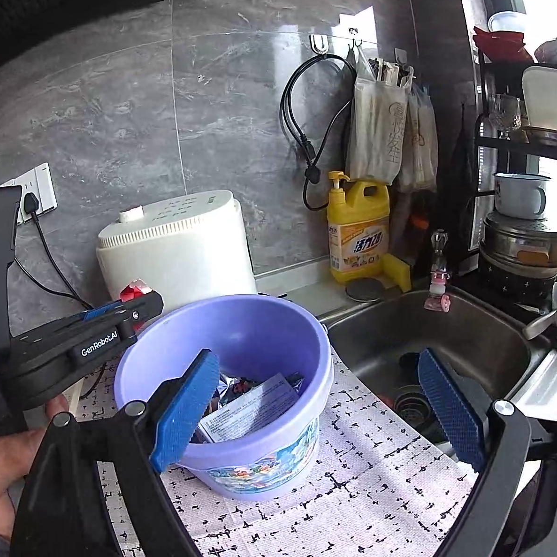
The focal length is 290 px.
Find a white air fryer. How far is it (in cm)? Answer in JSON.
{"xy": [185, 246], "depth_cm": 28.7}
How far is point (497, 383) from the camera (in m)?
0.467
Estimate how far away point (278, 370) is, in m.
0.321
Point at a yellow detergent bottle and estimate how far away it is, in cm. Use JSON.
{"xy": [357, 214], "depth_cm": 57.2}
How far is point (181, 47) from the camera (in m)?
0.358
